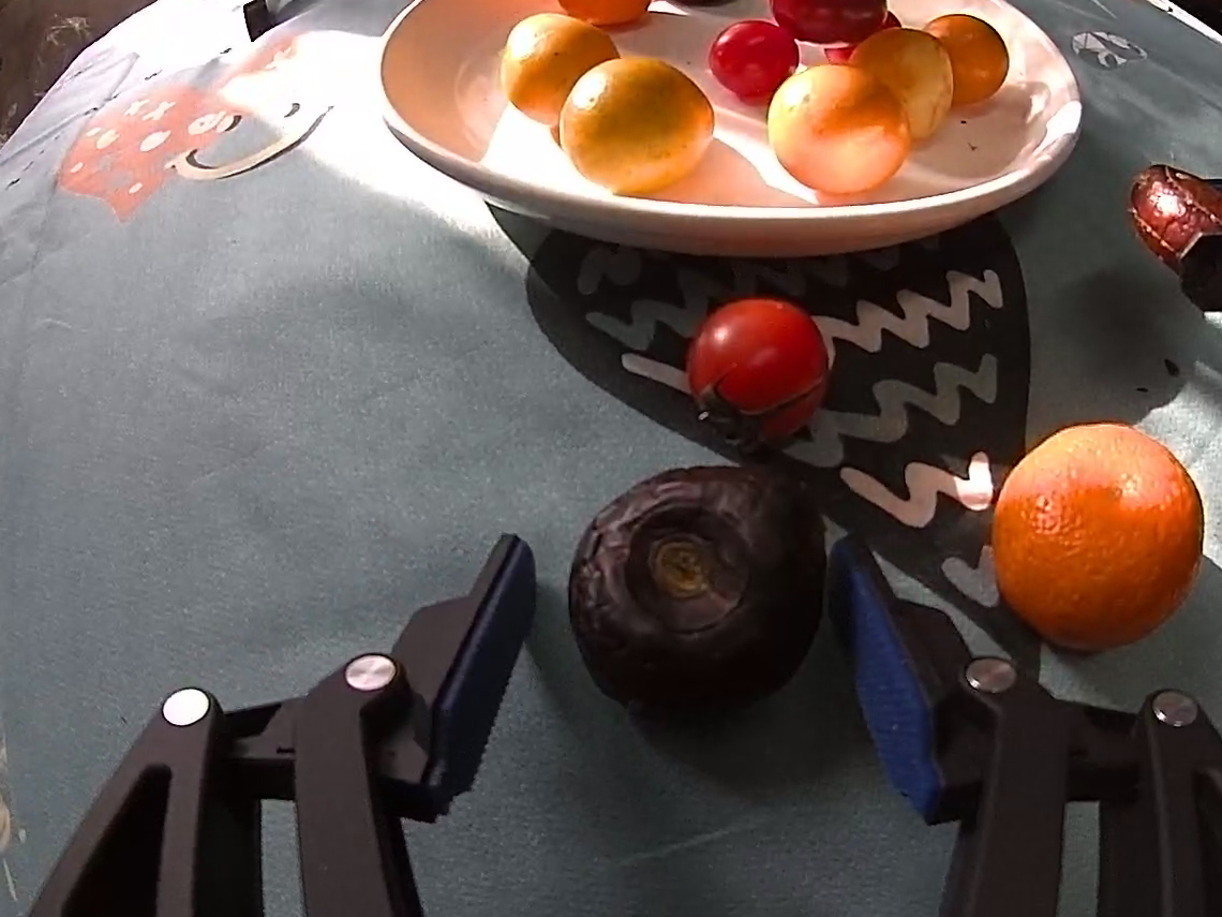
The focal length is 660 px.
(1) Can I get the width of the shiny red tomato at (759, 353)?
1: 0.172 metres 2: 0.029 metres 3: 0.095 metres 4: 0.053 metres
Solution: 2: 0.029 metres
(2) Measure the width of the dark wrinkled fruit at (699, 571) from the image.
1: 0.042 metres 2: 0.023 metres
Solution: 1: 0.042 metres
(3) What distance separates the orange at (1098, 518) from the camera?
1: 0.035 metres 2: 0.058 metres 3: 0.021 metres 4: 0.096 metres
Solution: 4: 0.096 metres
